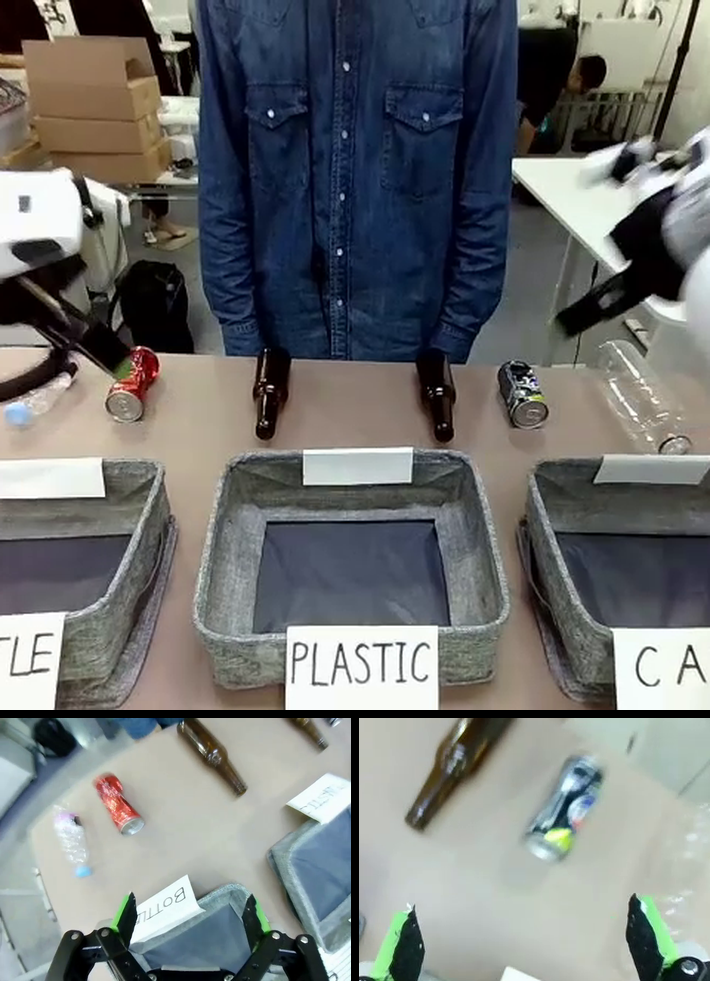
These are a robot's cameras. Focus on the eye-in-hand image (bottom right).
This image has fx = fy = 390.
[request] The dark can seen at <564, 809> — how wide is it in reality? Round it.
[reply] 4 cm
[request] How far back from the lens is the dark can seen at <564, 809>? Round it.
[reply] 41 cm
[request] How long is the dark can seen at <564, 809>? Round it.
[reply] 13 cm
